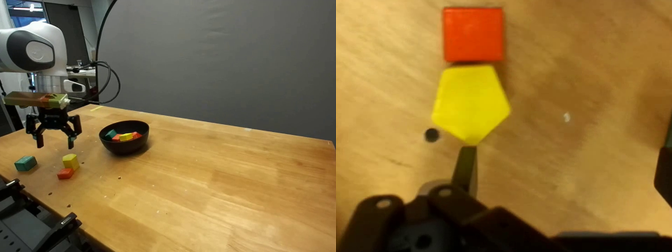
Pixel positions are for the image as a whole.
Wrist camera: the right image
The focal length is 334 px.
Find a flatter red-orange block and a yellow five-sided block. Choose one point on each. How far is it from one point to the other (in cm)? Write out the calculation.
Flatter red-orange block: at (474, 34), depth ≈ 18.1 cm
Yellow five-sided block: at (470, 105), depth ≈ 16.5 cm
Gap across the image ≈ 3.9 cm
Depth gap = 18.1 - 16.5 = 1.6 cm
Distance = sqrt(gap across the image^2 + depth gap^2) = sqrt(3.9^2 + 1.6^2) = 4.2 cm
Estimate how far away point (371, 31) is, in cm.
19.0
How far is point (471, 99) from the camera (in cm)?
16.4
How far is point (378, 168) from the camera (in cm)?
20.5
